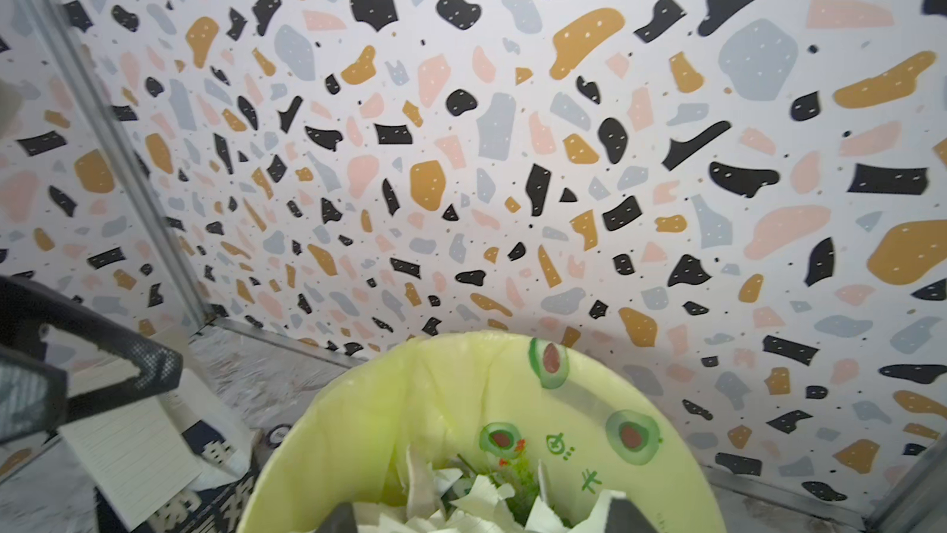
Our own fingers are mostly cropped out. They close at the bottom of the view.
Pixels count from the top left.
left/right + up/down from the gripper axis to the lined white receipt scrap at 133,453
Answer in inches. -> Left 12.8 inches; down 7.8 inches
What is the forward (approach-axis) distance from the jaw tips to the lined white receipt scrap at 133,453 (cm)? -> 20.2 centimetres
